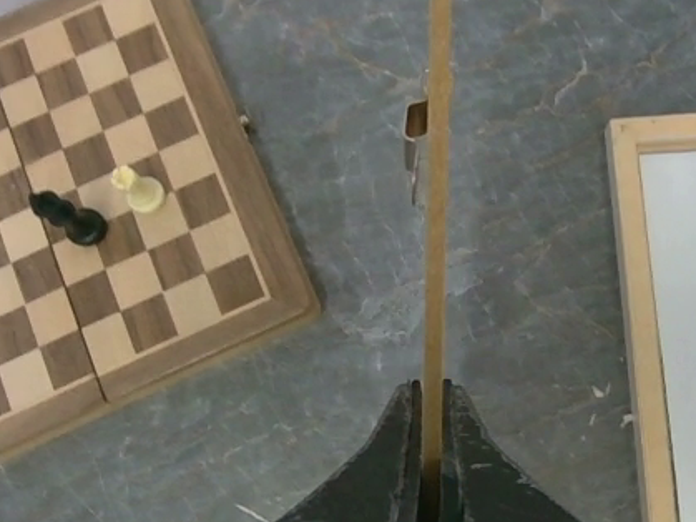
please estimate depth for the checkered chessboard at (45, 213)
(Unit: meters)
Roughly 0.455 meters from the viewpoint.

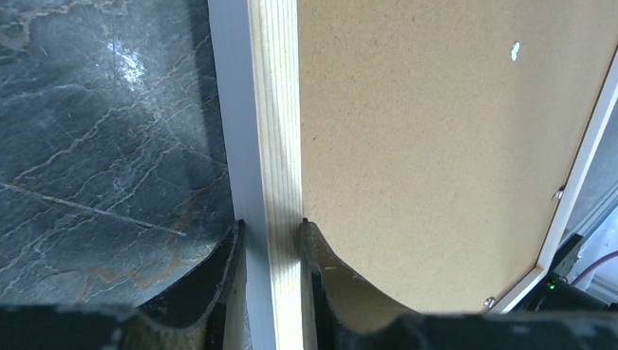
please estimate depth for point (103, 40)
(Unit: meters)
Roughly 0.096 meters from the viewpoint.

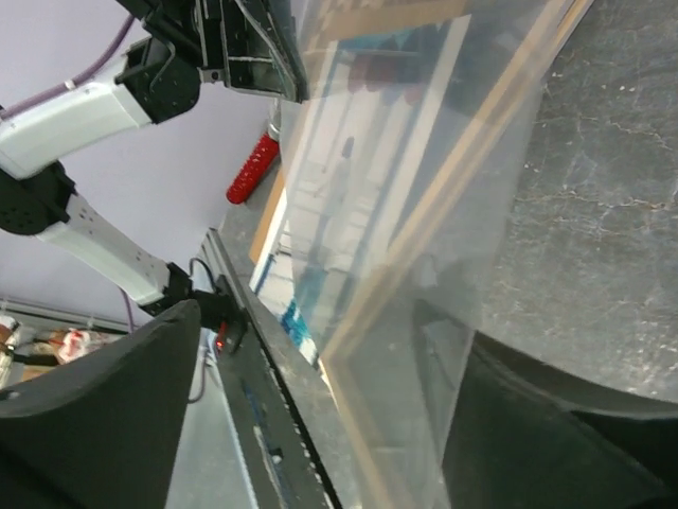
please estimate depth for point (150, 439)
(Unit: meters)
Roughly 0.101 meters from the viewpoint.

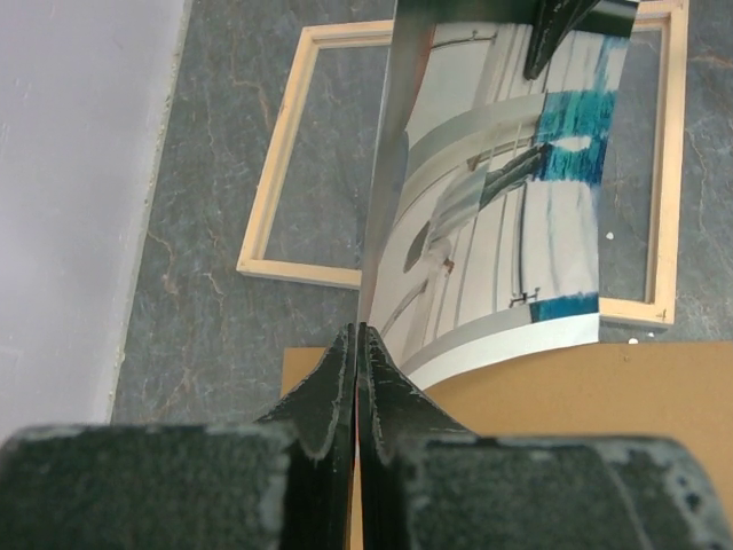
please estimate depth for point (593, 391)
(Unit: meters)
Roughly 0.429 meters from the viewpoint.

